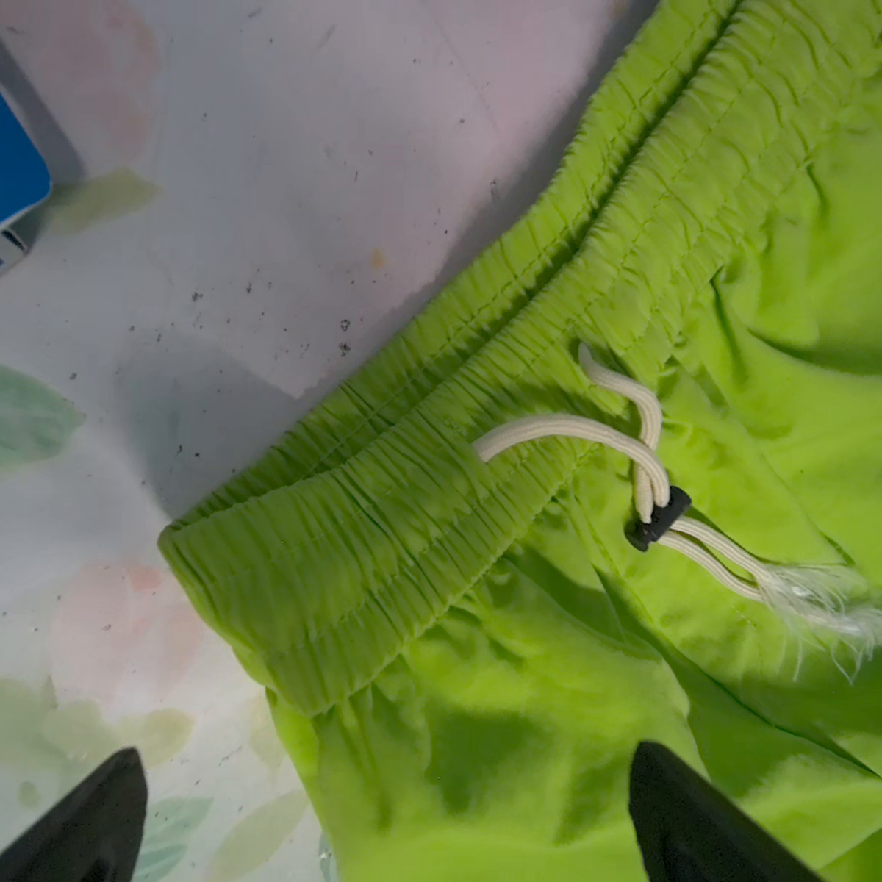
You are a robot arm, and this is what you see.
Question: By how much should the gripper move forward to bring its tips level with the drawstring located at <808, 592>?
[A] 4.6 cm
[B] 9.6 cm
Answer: [B] 9.6 cm

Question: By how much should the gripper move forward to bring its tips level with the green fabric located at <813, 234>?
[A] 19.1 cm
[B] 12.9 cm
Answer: [B] 12.9 cm

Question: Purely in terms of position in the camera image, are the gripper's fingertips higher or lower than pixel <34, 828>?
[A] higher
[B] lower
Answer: [A] higher

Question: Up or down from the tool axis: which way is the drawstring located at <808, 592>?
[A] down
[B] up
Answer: [A] down

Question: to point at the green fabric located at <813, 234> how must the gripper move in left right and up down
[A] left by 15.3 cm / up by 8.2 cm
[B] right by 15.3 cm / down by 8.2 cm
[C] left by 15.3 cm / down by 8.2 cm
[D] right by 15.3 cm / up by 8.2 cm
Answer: [D] right by 15.3 cm / up by 8.2 cm

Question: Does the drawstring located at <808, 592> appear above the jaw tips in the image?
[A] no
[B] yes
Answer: [B] yes

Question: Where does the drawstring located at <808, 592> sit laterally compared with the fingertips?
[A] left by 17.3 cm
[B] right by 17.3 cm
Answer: [B] right by 17.3 cm

